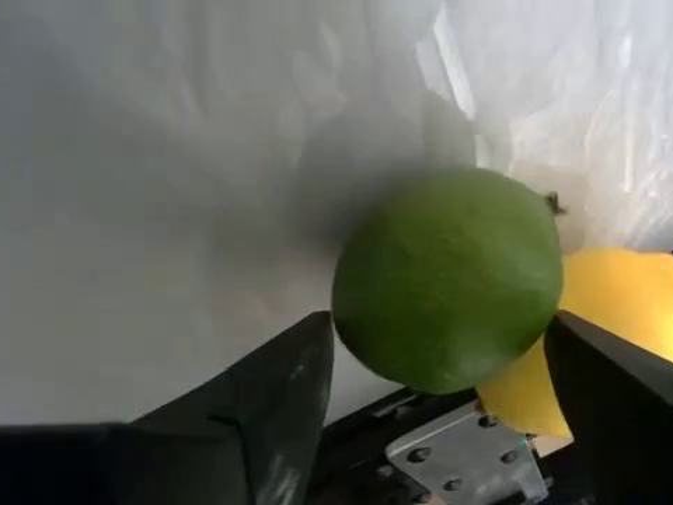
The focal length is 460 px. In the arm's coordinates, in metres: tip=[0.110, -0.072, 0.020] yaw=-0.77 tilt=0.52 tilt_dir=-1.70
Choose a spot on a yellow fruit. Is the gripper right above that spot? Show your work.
Yellow fruit: pixel (623, 323)
Going straight down, the gripper lands at: (441, 333)
Offset right in the image: about 0.049 m
Offset up in the image: about -0.006 m (as if seen from straight overhead; perspective puts the point's pixel above the landing spot)
Image right, in the arm's axes = (cos(yaw), sin(yaw)) = (cos(-0.77), sin(-0.77)) = (0.718, -0.696)
Image up, in the arm's axes = (-sin(yaw), cos(yaw)) = (0.696, 0.718)
Move = offset right * image right + offset up * image up = 0.049 * (0.718, -0.696) + (-0.006) * (0.696, 0.718) = (0.031, -0.038) m
Goal = tip + move = (0.110, -0.072) + (0.031, -0.038) = (0.141, -0.110) m
Length of the move = sqrt(0.031^2 + (-0.038)^2) = 0.049 m
Lined up (within 0.02 m)? 0.049 >= 0.02, so no
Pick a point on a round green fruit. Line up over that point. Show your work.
Round green fruit: pixel (447, 278)
Going straight down, the gripper lands at: (441, 333)
Offset right in the image: about -0.001 m
Offset up in the image: about 0.023 m
Image right, in the arm's axes = (cos(yaw), sin(yaw)) = (cos(-0.77), sin(-0.77)) = (0.718, -0.696)
Image up, in the arm's axes = (-sin(yaw), cos(yaw)) = (0.696, 0.718)
Move = offset right * image right + offset up * image up = -0.001 * (0.718, -0.696) + 0.023 * (0.696, 0.718) = (0.015, 0.017) m
Goal = tip + move = (0.110, -0.072) + (0.015, 0.017) = (0.125, -0.055) m
Length of the move = sqrt(0.015^2 + 0.017^2) = 0.023 m
Lined up before moving (within 0.02 m)? 0.023 >= 0.02, so no
